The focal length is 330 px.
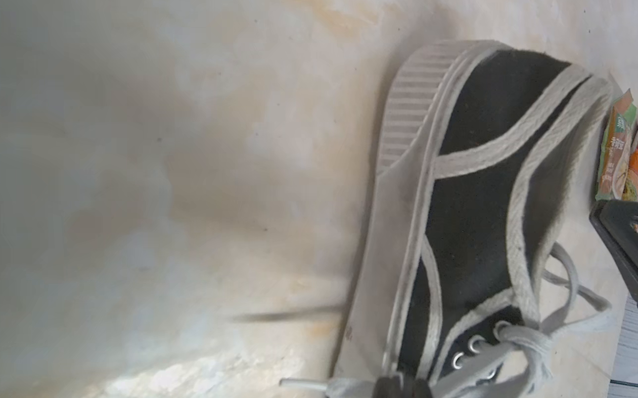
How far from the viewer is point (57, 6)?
99 mm

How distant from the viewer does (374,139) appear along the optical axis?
156mm

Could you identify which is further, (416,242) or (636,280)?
(636,280)

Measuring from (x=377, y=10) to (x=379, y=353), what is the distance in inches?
5.38

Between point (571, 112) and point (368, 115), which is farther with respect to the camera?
point (368, 115)

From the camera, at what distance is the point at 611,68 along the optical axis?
0.32 metres

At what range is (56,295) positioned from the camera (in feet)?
0.35

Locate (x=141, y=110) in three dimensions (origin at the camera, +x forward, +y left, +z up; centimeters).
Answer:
(11.0, 4.9, 2.4)

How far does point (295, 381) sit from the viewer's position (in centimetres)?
14.7

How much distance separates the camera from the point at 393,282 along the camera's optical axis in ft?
0.42

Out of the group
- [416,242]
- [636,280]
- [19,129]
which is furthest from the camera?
[636,280]

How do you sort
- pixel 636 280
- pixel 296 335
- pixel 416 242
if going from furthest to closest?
pixel 636 280 → pixel 296 335 → pixel 416 242

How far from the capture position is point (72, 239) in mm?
107

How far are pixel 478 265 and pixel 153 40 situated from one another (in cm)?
13.1

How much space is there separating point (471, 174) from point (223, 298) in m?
0.10

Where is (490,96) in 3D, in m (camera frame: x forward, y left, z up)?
(0.117, -0.066, 0.037)

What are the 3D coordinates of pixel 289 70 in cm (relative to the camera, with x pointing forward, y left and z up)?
(13.1, 1.0, 4.5)

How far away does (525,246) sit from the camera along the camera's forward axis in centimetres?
12.7

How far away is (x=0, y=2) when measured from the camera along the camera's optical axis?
0.10 metres

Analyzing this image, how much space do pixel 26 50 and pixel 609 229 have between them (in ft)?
0.87

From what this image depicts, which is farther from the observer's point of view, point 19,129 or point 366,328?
point 366,328

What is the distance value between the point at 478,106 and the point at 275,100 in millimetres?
77

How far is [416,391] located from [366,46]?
0.13 meters
